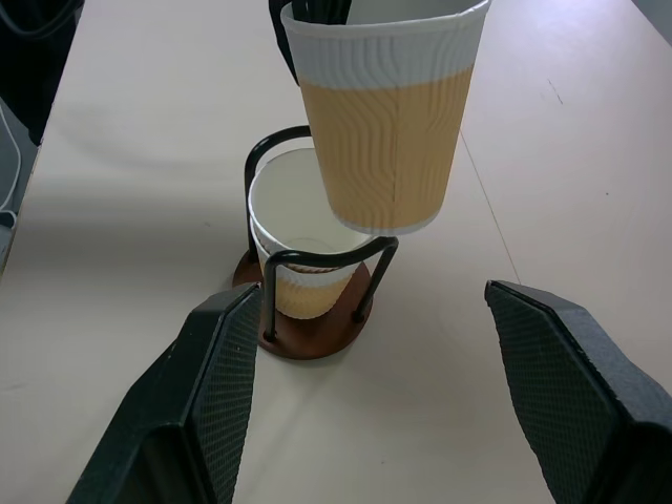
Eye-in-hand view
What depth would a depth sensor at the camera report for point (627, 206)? The camera is separated from point (627, 206) by 42.2 centimetres.
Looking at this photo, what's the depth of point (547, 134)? The camera is separated from point (547, 134) by 46.2 centimetres.
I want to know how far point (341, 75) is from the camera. From the lens, point (341, 75) is about 13.7 centimetres away.
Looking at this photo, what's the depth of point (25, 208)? Along the camera's viewing axis, point (25, 208) is 32.4 centimetres out.
